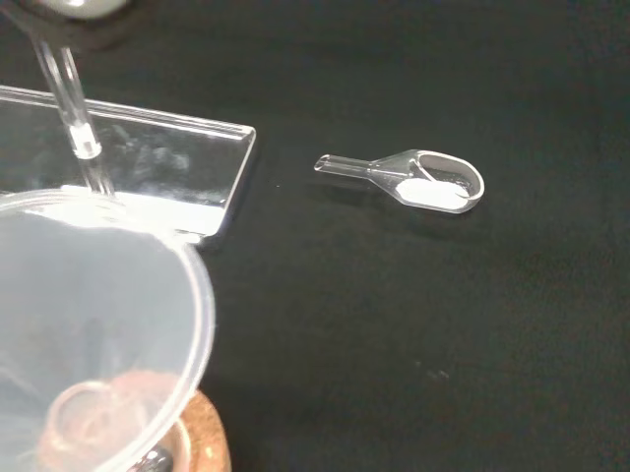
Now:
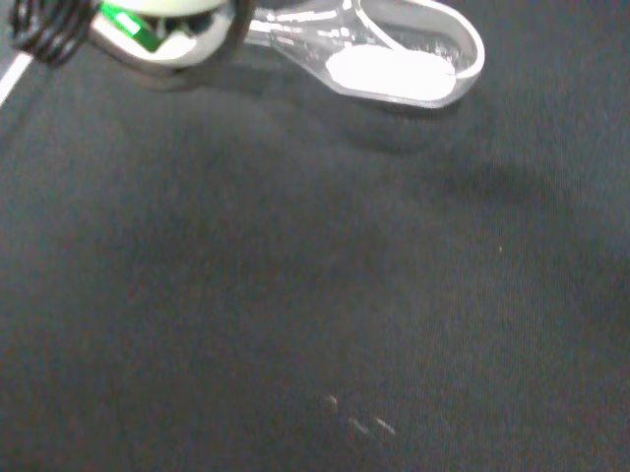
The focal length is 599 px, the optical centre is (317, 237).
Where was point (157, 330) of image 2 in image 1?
[325, 329]
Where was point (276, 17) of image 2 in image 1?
[369, 164]
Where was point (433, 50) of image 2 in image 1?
[455, 182]
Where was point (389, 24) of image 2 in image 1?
[430, 168]
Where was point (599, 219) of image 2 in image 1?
[548, 274]
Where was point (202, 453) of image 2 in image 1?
[357, 385]
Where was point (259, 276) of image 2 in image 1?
[373, 303]
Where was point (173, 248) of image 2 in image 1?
[326, 288]
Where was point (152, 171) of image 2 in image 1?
[307, 247]
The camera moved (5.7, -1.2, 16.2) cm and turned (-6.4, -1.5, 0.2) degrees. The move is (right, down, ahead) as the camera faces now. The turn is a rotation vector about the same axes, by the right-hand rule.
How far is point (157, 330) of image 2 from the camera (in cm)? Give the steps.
Match in image 1: (325, 329)
Lens distortion: small
With the camera's turn undone = (325, 329) rotated by (6.4, 1.5, -0.2) degrees = (341, 261)
Shift in x = 341 - 157 = 184 px
Pixels from centre = 341 - 317 = 24 px
Depth = (focal length · move right - pixels from centre · move ahead) / shift = (599 · 5.7 - 24 · 16.2) / 184 = (3414.3 - 388.8) / 184 = 3025.5 / 184 = 16.4 cm
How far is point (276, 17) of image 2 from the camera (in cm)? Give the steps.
Match in image 1: (369, 164)
Lens distortion: small
With the camera's turn undone = (369, 164) rotated by (6.4, 1.5, -0.2) degrees = (386, 94)
Shift in x = 386 - 276 = 110 px
Pixels from centre = 386 - 317 = 69 px
Depth = (focal length · move right - pixels from centre · move ahead) / shift = (599 · 5.7 - 69 · 16.2) / 110 = (3414.3 - 1117.8) / 110 = 2296.5 / 110 = 20.9 cm
